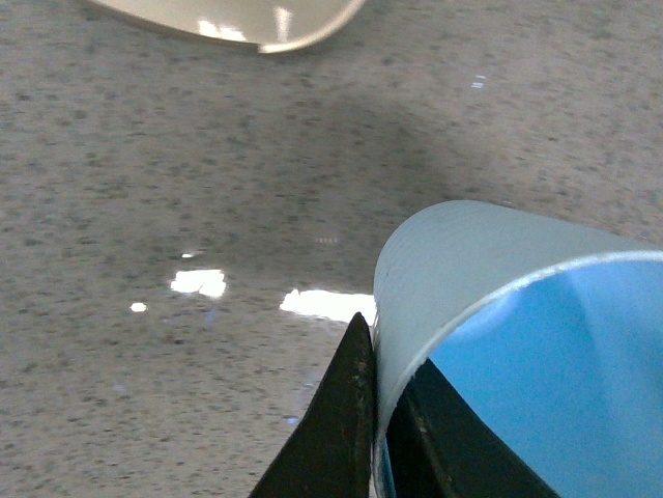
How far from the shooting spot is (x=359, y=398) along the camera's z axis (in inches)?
2.73

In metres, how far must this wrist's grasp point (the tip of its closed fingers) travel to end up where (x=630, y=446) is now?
0.077

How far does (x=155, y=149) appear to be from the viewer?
0.158m

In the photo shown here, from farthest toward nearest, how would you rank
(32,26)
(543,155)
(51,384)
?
1. (543,155)
2. (51,384)
3. (32,26)

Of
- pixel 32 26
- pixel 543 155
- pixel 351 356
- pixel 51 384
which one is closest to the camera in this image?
pixel 351 356

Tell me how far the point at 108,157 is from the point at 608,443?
0.189 meters

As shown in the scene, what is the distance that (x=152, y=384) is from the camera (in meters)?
0.173

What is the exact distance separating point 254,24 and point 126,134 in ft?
0.213

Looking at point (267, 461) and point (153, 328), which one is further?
point (267, 461)

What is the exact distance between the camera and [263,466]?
0.620 ft

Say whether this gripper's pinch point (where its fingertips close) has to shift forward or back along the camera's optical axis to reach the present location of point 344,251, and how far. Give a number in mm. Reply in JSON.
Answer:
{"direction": "forward", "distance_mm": 76}

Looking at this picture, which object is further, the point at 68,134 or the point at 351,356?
the point at 68,134

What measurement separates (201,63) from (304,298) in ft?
0.331

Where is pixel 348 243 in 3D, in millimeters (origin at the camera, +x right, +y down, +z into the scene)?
(7, -5, 178)

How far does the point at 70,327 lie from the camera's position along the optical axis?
0.163 meters

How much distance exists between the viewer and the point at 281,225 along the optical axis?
171mm

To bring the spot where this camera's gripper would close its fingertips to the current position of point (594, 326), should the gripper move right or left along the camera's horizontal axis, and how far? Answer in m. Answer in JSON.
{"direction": "right", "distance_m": 0.072}

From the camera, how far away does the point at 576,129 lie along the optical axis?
189 mm

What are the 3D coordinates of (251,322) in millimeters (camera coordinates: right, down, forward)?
(-34, 28, 176)

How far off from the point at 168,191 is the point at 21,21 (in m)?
0.074

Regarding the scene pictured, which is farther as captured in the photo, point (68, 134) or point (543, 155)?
point (543, 155)

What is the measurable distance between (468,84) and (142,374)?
18.4cm

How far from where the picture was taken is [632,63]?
7.45 inches

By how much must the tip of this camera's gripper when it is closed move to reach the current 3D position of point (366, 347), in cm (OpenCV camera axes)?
(-0.3, 0.0, -1.8)

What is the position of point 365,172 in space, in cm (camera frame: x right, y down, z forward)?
(1.4, -3.5, 17.4)

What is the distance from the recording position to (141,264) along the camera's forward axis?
0.537ft

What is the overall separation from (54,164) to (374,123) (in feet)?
0.407
